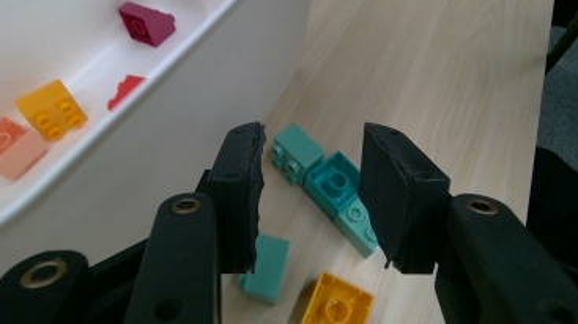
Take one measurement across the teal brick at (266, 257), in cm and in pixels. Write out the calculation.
Physical size ~ 3.3 cm
Opposite edges: (256, 297), (272, 236)
Size in the image = sqrt((272 - 256)**2 + (297 - 236)**2) = 63 px
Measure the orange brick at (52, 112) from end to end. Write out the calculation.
Physical size ~ 3.4 cm
Opposite edges: (37, 90), (65, 131)
Size in the image = sqrt((65 - 37)**2 + (131 - 90)**2) = 50 px
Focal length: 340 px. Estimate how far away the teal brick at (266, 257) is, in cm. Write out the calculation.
Depth = focal length * physical size / size in the image = 340 * 3.3 / 63 = 17.8 cm
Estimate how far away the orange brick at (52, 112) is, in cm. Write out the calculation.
Depth = focal length * physical size / size in the image = 340 * 3.4 / 50 = 23.1 cm
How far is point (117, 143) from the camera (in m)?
0.102
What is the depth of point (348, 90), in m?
0.300
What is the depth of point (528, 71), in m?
0.324
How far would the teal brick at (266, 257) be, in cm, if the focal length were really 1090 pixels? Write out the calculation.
Depth = focal length * physical size / size in the image = 1090 * 3.3 / 63 = 57.1 cm
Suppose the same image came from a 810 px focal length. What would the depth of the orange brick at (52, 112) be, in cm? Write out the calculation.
Depth = focal length * physical size / size in the image = 810 * 3.4 / 50 = 55.1 cm
